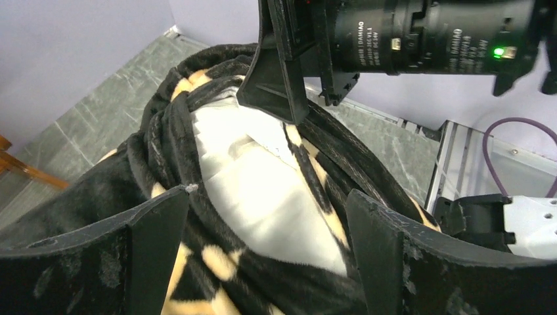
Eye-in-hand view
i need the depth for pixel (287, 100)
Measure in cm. 22.4
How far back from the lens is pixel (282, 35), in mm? 175
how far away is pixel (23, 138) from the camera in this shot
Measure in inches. 20.9
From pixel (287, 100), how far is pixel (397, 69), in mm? 82
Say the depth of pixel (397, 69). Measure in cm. 18.5
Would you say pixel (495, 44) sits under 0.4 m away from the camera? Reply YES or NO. YES
